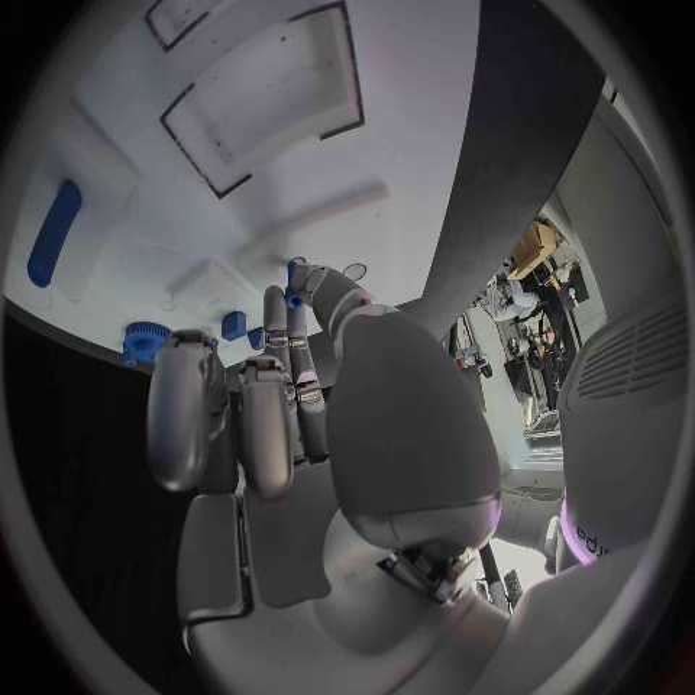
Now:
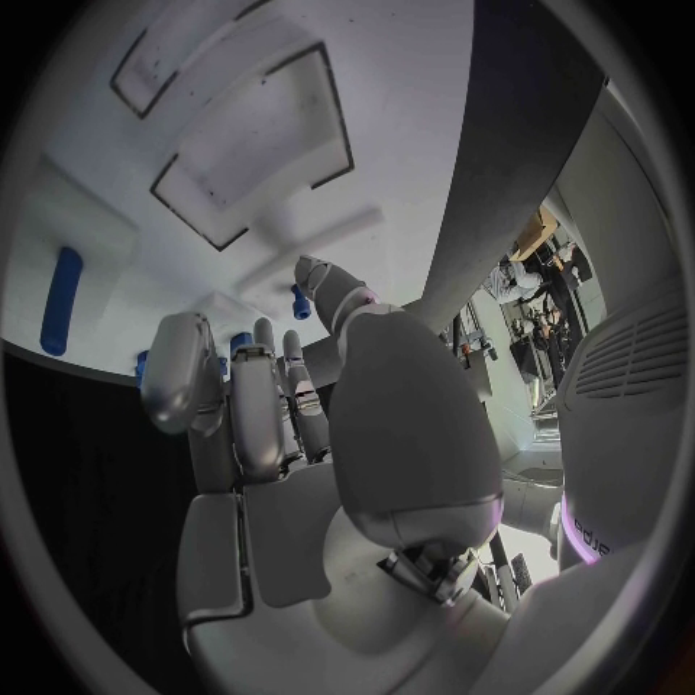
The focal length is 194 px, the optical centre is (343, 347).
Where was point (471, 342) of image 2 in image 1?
[466, 357]
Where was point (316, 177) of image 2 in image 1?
[325, 128]
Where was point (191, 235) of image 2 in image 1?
[193, 187]
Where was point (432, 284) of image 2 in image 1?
[432, 283]
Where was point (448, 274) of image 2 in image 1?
[449, 274]
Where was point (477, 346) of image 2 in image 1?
[471, 362]
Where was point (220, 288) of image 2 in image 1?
[217, 256]
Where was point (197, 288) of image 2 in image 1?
[193, 252]
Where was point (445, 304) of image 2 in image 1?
[444, 309]
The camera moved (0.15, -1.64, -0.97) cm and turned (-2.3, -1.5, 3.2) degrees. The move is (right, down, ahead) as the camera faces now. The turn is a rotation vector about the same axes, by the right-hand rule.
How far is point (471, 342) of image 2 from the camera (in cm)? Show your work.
Match in image 1: (466, 357)
Lens distortion: too large to triangulate
Estimated depth ≈ 149.0 cm
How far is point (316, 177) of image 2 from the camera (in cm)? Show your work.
Match in image 1: (325, 128)
Lens distortion: too large to triangulate
Estimated depth ≈ 6.4 cm
